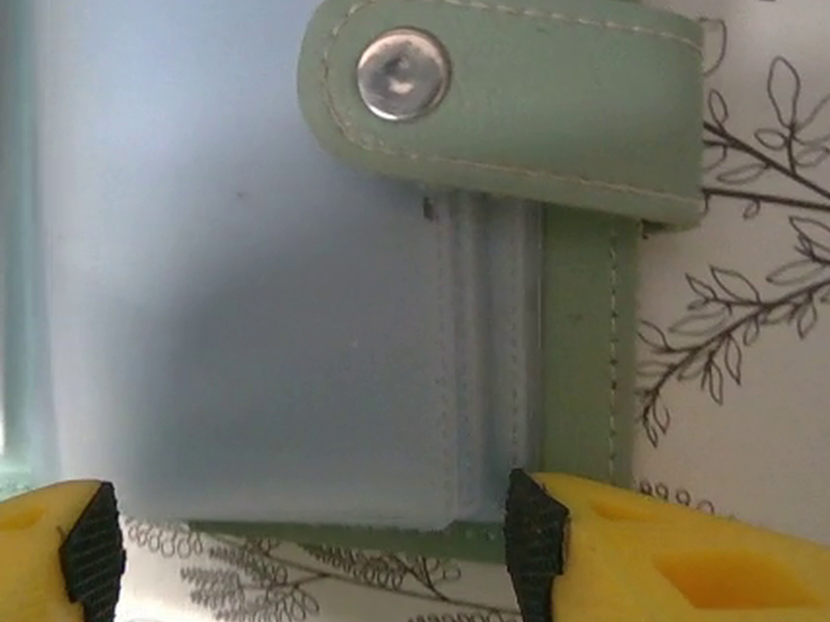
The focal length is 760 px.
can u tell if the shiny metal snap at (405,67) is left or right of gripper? right
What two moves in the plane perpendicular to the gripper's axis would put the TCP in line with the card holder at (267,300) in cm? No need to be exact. left by 1; up by 2
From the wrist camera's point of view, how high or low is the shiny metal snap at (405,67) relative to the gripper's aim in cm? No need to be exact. up by 5
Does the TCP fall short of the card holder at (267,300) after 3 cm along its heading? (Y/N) N
